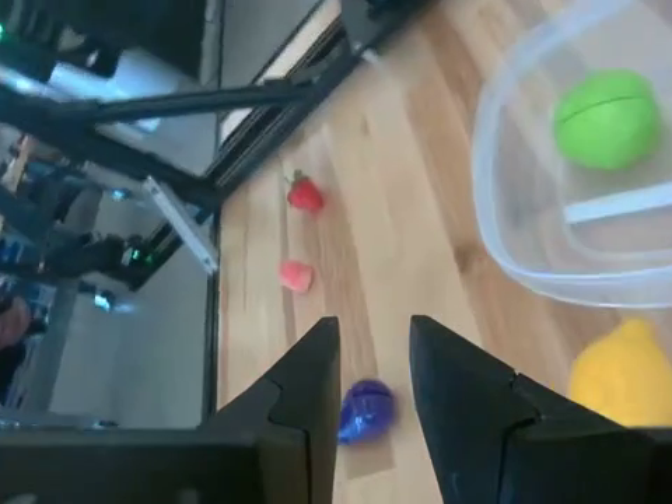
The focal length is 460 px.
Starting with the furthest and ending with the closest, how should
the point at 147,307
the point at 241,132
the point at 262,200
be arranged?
the point at 147,307
the point at 241,132
the point at 262,200

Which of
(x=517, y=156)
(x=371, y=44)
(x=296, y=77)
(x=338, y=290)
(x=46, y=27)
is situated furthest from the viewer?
(x=296, y=77)

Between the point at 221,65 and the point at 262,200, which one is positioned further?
the point at 221,65

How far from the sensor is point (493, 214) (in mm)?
257

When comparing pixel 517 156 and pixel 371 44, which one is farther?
pixel 371 44

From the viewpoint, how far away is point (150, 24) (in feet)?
0.95

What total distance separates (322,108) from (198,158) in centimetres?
23.9

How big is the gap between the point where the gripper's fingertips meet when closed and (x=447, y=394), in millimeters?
32

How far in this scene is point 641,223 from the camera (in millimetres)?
238

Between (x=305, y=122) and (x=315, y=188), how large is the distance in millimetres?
123

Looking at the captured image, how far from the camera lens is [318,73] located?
514mm

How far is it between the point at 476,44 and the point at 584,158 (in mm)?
187

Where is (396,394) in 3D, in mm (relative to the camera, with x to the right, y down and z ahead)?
(43, 101, 323)

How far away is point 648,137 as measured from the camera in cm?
22.5

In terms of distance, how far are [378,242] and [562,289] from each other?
188 millimetres

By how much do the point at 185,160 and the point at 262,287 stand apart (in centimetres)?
26.7

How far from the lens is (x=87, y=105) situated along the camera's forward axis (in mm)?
517

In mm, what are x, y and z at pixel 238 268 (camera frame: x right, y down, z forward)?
(-120, 20, 560)

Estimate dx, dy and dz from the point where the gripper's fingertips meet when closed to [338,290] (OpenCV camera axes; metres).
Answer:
(-0.008, 0.015, 0.298)

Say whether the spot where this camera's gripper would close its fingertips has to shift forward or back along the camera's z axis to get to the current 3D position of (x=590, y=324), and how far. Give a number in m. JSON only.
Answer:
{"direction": "forward", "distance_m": 0.135}

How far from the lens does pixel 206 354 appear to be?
548mm

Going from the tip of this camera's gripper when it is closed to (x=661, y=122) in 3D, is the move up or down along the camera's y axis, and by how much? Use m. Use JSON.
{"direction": "up", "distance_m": 0.084}

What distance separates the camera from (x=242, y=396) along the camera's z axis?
0.07 meters

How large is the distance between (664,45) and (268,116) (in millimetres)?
432

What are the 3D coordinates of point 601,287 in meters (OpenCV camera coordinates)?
(0.119, 0.016, 0.202)

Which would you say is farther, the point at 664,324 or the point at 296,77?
the point at 296,77

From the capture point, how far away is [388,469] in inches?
12.08
